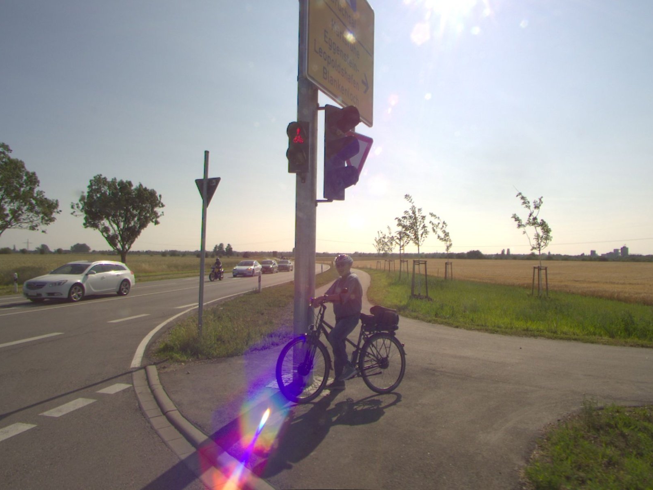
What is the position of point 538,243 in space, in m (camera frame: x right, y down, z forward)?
(12.02, -0.06, 22.68)

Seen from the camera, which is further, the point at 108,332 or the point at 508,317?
the point at 508,317

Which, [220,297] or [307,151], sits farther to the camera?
[220,297]

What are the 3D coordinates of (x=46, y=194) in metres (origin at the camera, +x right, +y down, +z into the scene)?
(-19.44, -3.36, 27.84)

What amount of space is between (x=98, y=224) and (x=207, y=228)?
127 feet

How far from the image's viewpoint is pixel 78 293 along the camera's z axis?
49.5ft

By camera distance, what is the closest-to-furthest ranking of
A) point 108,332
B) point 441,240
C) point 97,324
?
point 108,332
point 97,324
point 441,240

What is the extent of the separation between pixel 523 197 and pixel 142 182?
3520 centimetres

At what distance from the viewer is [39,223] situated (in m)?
31.8

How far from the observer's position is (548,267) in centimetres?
2231

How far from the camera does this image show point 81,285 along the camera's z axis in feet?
50.1

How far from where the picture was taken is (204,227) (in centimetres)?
703

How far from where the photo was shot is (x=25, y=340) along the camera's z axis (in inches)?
302

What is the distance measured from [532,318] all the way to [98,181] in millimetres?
38287

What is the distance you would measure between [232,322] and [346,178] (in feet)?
19.9

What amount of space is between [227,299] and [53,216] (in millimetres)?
21504

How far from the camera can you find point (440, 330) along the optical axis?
10.5 m

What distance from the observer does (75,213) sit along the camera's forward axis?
37325mm

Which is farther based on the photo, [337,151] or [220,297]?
[220,297]

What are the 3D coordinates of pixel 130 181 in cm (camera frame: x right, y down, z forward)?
(-1956, -606, 4011)

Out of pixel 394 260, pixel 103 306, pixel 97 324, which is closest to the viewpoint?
pixel 97 324

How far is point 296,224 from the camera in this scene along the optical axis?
16.9 feet

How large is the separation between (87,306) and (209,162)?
29.7ft
